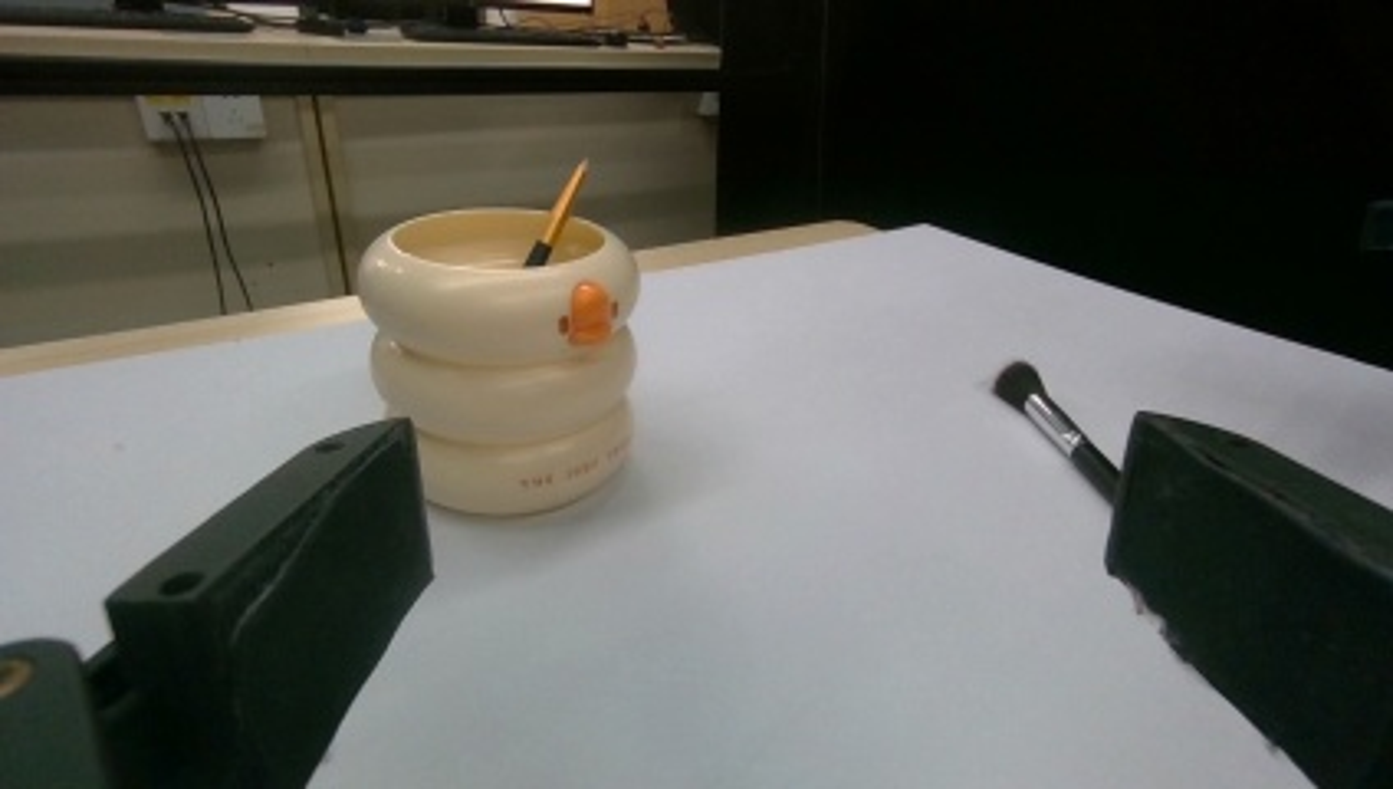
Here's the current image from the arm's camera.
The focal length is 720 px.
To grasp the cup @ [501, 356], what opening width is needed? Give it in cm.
About 9.6 centimetres across.

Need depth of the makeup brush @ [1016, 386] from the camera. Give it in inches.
Somewhere near 15.2 inches.

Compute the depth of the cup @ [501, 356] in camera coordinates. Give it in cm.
The camera is 23.9 centimetres from the cup @ [501, 356].

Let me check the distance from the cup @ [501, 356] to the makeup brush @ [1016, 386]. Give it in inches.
Around 11.1 inches.

